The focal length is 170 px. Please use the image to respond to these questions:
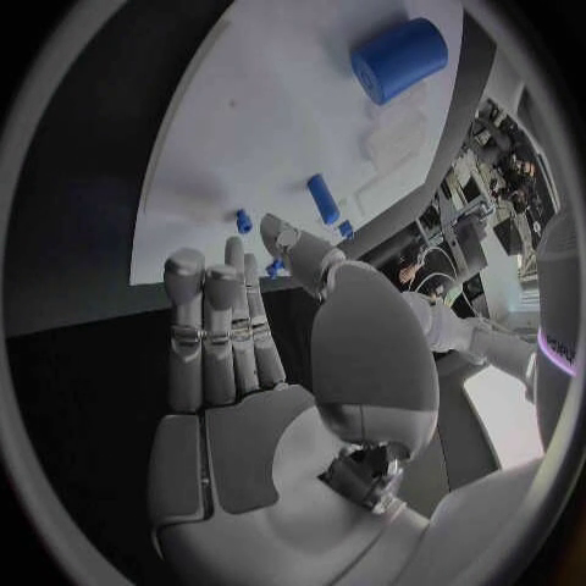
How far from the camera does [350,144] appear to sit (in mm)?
128

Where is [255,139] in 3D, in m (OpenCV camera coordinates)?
(-0.022, -0.084, 0.093)

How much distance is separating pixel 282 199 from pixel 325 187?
51 millimetres

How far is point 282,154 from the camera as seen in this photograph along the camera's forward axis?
0.375ft

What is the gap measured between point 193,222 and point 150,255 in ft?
0.18

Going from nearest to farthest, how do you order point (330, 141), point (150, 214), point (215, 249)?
point (150, 214) → point (330, 141) → point (215, 249)

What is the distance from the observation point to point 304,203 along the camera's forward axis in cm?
18.7

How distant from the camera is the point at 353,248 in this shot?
523 mm

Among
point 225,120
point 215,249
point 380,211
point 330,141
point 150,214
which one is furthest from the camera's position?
point 380,211

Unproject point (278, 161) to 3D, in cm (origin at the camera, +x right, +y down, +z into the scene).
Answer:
(-0.8, -8.7, 12.0)

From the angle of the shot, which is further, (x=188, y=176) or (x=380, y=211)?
(x=380, y=211)

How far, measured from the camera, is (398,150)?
0.15 metres

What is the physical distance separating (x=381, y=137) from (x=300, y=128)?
9.8 cm

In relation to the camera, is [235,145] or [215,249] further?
[215,249]

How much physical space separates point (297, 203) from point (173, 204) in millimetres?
131

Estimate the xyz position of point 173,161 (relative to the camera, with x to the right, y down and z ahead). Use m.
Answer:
(-0.069, -0.063, 0.072)

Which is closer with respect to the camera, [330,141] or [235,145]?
[235,145]

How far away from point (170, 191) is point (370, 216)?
0.35m

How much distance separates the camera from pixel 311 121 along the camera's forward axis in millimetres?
96

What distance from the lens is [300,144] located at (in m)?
0.11

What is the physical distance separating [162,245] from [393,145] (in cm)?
26.6

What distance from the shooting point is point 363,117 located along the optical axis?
103mm

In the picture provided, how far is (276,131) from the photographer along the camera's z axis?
0.09 metres
